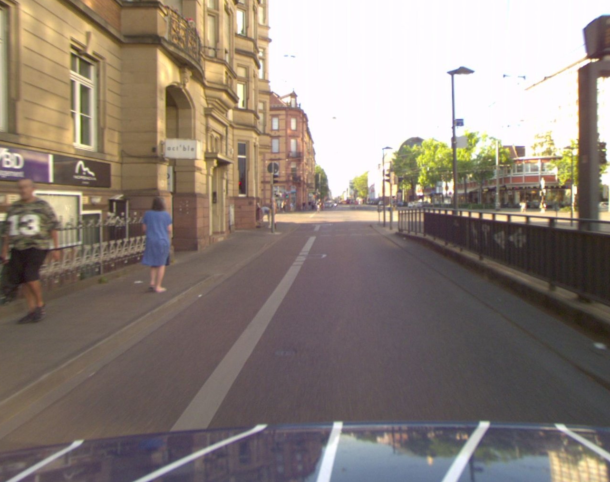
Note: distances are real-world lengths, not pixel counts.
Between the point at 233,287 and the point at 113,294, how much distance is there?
2.19 meters

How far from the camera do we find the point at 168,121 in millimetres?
13864

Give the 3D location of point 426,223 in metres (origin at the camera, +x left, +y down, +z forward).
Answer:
(-3.91, -0.55, 13.36)

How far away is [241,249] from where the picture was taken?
15209mm

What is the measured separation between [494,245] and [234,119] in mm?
17911

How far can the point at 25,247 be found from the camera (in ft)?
17.9

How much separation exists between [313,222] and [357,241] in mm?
14580

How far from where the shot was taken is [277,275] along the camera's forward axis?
10076 millimetres

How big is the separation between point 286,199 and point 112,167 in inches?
2337

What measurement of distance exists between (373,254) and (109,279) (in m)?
7.01

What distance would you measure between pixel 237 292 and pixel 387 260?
477cm

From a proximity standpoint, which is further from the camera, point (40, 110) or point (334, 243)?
point (334, 243)

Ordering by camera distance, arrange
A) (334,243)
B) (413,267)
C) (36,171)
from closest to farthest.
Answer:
(36,171), (413,267), (334,243)

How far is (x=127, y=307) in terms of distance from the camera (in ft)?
23.0

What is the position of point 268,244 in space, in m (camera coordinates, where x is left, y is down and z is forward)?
(1.30, 0.07, 17.00)

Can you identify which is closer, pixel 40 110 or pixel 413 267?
pixel 40 110

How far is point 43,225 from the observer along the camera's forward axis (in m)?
5.60

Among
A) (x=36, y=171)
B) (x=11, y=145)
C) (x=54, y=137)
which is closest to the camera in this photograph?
(x=11, y=145)

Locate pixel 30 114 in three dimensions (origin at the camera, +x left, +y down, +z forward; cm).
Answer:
(474, -223, 782)

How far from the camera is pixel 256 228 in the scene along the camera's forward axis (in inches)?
941

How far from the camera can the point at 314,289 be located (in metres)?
8.39

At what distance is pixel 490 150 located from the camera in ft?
220

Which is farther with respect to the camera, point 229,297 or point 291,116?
point 291,116
